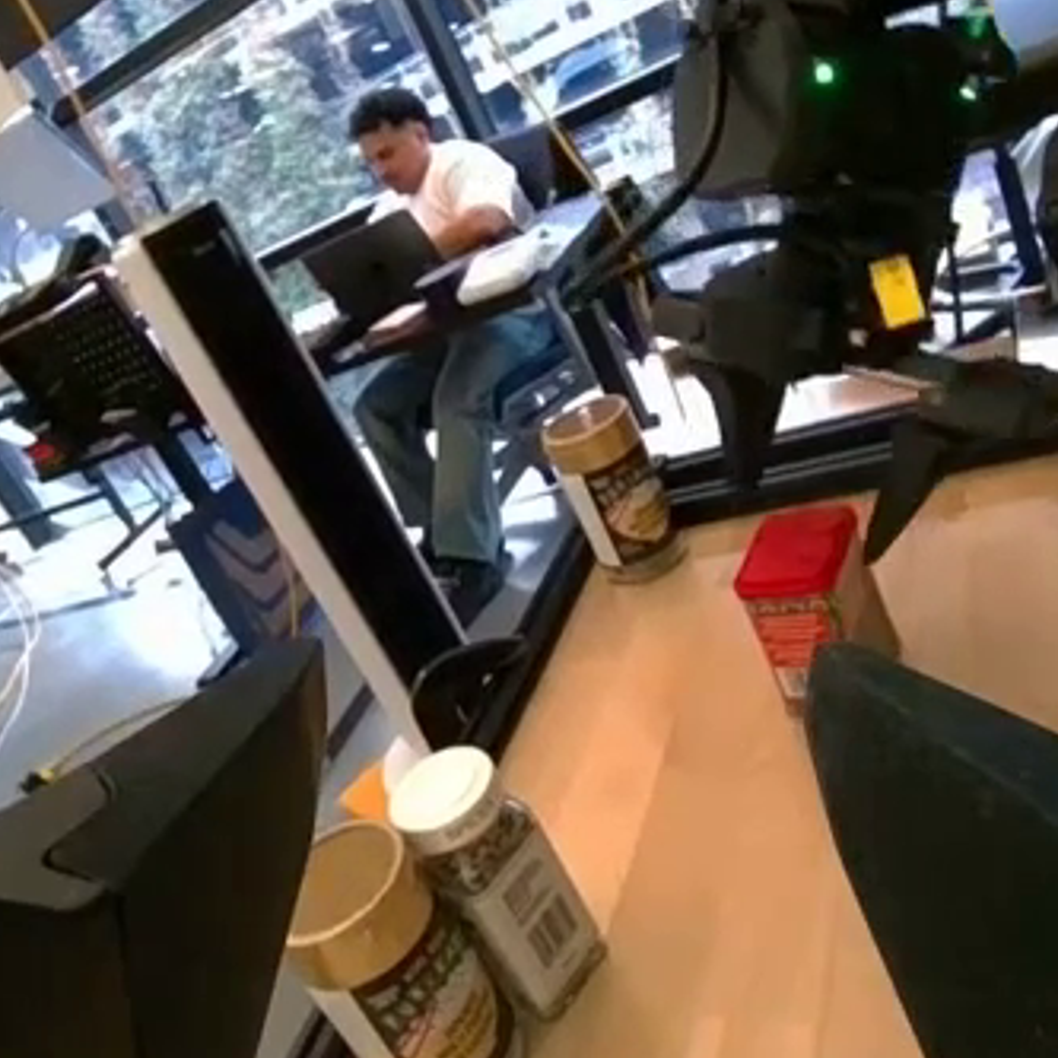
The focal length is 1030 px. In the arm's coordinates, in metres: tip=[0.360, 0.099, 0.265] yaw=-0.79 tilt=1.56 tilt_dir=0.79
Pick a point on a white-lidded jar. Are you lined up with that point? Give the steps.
White-lidded jar: at (474, 834)
Spot straight below the gripper: below the picture
Offset right in the picture ≈ -0.085 m
Offset up in the picture ≈ 0.220 m
Picture right, in the arm's axes = (cos(yaw), sin(yaw)) = (cos(-0.79), sin(-0.79)) = (0.704, -0.710)
Picture up, in the arm's axes = (-sin(yaw), cos(yaw)) = (0.710, 0.704)
Move = offset right * picture right + offset up * picture up = -0.085 * (0.704, -0.710) + 0.220 * (0.710, 0.704) = (0.096, 0.215) m
New position = tip + move = (0.360, 0.099) + (0.096, 0.215) = (0.456, 0.314) m
Distance to move = sqrt(0.096^2 + 0.215^2) = 0.235 m
Lined up (within 0.02 m)? 0.235 >= 0.02, so no
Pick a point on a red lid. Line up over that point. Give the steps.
Red lid: at (799, 551)
Spot straight below the gripper: below the picture
Offset right in the picture ≈ 0.076 m
Offset up in the picture ≈ 0.328 m
Picture right, in the arm's axes = (cos(yaw), sin(yaw)) = (cos(-0.79), sin(-0.79)) = (0.704, -0.710)
Picture up, in the arm's axes = (-sin(yaw), cos(yaw)) = (0.710, 0.704)
Move = offset right * picture right + offset up * picture up = 0.076 * (0.704, -0.710) + 0.328 * (0.710, 0.704) = (0.286, 0.177) m
New position = tip + move = (0.360, 0.099) + (0.286, 0.177) = (0.646, 0.276) m
Distance to move = sqrt(0.286^2 + 0.177^2) = 0.336 m
Lined up to begin with (within 0.02 m)? 0.336 >= 0.02, so no
